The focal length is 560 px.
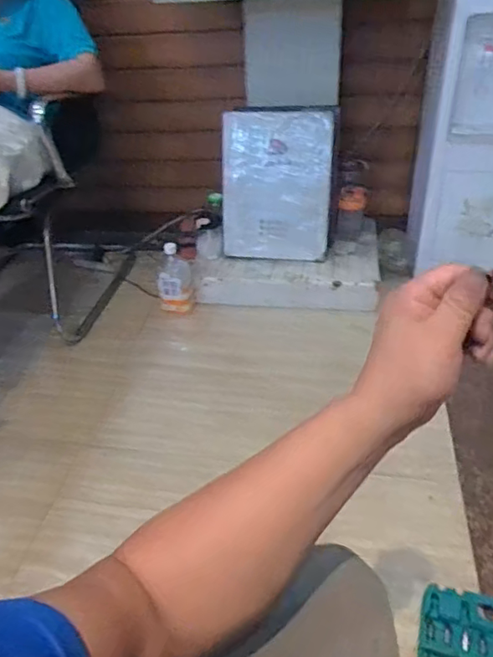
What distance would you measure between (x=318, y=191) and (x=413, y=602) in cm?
115.7

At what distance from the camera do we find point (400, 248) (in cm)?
182.3

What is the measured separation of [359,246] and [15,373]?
1116mm

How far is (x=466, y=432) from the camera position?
125.1 centimetres

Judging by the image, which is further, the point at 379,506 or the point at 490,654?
the point at 379,506

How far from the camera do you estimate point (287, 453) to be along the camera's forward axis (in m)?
0.399

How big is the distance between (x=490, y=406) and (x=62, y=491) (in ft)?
3.129

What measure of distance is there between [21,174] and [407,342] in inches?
50.56

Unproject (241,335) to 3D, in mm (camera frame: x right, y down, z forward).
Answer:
(-16, 19, 1641)

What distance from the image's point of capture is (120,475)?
1.119 meters

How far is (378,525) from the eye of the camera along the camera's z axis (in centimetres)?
107.3

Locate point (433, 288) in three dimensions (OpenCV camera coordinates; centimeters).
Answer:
(12.5, -2.7, 37.8)

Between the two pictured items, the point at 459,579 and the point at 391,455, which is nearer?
the point at 459,579

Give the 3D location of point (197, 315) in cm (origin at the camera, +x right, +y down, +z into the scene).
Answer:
(-14.7, -4.0, 164.7)

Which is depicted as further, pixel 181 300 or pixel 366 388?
pixel 181 300

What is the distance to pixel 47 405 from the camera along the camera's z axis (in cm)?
129.6

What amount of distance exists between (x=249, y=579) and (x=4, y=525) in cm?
85.8

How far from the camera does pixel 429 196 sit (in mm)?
1591

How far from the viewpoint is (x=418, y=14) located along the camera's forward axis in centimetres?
159.2

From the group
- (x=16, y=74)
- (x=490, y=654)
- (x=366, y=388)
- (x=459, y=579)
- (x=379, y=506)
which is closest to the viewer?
(x=366, y=388)

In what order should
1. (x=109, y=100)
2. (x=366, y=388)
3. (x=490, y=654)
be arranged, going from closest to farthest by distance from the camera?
(x=366, y=388), (x=490, y=654), (x=109, y=100)

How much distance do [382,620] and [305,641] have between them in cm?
6.6

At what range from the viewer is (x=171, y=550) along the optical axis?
383mm
